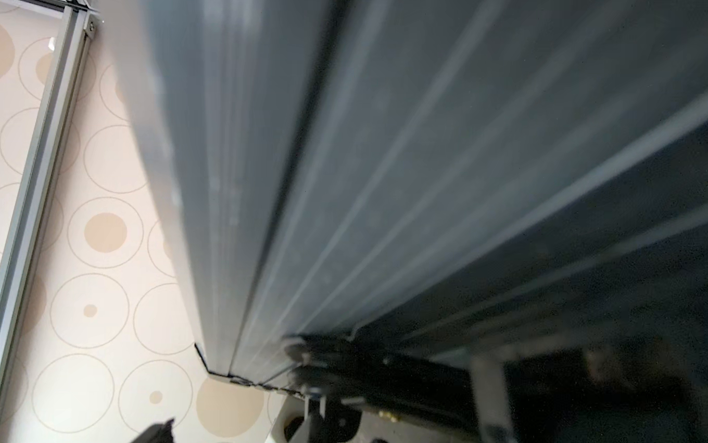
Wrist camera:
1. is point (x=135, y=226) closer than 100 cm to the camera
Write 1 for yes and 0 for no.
1
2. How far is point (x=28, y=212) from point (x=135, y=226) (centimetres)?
~13.5 cm
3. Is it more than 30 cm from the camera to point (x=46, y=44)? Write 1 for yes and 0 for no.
1
